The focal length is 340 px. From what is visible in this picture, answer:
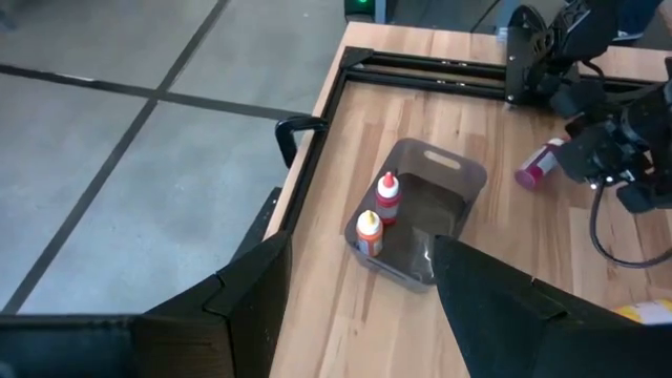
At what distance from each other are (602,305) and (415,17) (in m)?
2.101

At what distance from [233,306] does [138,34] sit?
9.345ft

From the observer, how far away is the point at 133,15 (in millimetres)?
2435

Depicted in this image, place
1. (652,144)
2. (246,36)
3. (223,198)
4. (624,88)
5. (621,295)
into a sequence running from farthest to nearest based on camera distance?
(246,36)
(223,198)
(624,88)
(621,295)
(652,144)

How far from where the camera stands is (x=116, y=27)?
2.372 m

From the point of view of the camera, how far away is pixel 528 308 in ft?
0.206

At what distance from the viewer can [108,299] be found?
4.536 feet

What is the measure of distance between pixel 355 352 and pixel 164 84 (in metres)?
2.087

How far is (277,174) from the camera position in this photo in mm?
1640

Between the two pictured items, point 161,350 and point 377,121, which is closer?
point 161,350

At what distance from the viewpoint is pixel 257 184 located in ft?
5.316

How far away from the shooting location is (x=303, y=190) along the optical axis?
0.573 metres

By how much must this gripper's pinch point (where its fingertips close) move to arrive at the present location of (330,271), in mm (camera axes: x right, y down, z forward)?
(-22, 100, 399)

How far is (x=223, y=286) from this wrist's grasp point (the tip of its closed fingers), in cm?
5.3

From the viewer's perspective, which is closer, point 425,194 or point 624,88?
point 425,194

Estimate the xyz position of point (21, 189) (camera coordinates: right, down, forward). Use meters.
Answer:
(-1.592, -0.013, 1.692)

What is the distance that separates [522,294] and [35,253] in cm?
202.2

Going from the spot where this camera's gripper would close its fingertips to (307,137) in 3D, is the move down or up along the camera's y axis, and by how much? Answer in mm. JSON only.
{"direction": "up", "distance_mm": 119}

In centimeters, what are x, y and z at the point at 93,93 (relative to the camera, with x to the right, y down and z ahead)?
(-146.9, -59.0, 202.4)

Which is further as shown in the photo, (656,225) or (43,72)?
(43,72)

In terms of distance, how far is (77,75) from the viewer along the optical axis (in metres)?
2.124

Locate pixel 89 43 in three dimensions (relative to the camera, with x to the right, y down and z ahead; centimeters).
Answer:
(-169.3, -101.3, 229.3)

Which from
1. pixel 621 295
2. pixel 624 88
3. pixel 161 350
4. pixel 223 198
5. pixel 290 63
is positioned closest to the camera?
pixel 161 350

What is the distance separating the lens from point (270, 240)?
0.097 meters

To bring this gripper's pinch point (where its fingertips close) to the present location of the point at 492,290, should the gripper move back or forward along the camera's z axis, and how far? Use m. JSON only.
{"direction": "back", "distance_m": 0.036}

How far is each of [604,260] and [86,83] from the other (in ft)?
8.632

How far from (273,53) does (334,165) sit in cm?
175.3
